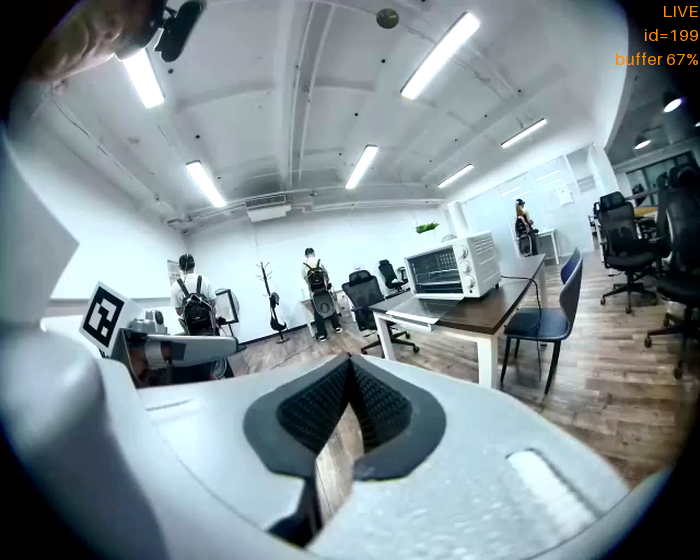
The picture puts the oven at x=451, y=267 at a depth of 0.69 m.
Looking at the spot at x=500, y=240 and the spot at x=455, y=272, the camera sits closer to the spot at x=455, y=272.
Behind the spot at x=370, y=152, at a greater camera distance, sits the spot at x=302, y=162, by 0.63 m.
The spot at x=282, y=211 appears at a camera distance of 3.58 m.
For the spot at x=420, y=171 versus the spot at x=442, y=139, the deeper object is the spot at x=420, y=171.
